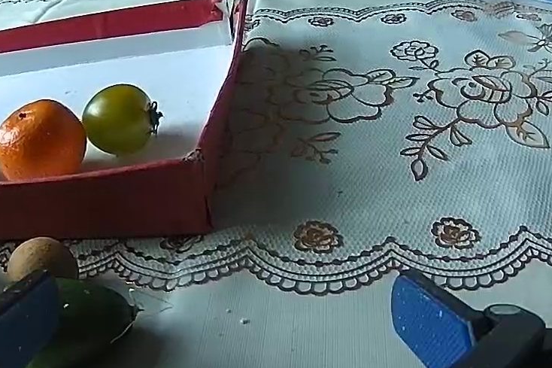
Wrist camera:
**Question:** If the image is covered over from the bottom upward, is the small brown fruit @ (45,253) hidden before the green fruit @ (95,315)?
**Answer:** No

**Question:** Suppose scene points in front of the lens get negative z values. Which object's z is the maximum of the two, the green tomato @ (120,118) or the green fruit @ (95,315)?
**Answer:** The green fruit

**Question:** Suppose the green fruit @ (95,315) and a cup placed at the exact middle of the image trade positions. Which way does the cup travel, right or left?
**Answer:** Left

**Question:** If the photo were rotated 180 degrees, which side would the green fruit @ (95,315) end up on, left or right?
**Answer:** Right

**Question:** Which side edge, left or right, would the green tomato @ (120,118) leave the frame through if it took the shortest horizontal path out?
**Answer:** Left

